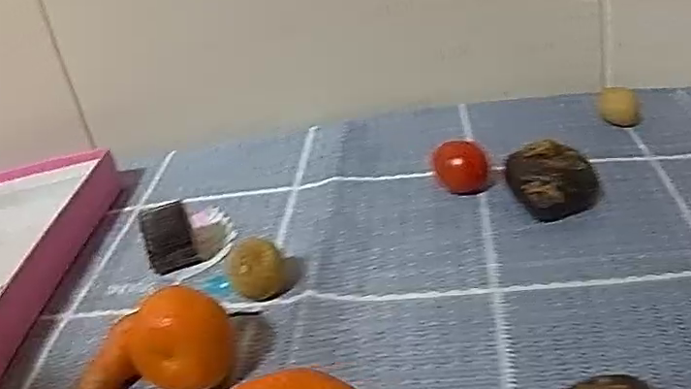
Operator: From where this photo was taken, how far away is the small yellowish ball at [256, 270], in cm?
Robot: 25.3 cm
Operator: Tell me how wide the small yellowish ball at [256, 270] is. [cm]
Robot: 2.9 cm
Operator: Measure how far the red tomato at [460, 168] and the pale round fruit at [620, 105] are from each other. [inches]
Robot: 5.0 in
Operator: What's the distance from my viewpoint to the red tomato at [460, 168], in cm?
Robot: 28.6 cm
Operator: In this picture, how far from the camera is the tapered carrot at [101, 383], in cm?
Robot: 23.0 cm
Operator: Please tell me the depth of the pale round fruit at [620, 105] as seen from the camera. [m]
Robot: 0.310 m
